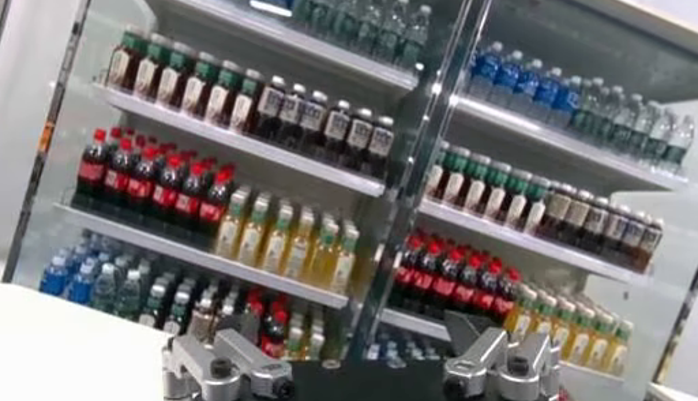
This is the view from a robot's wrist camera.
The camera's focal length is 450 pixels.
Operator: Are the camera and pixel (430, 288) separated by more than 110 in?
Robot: No
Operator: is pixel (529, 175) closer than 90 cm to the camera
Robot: No
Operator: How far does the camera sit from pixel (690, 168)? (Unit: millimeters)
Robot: 1602
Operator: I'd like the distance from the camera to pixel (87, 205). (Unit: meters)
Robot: 1.264
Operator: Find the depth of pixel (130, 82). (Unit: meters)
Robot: 1.286
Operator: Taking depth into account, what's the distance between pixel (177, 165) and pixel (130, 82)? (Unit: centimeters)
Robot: 27.7
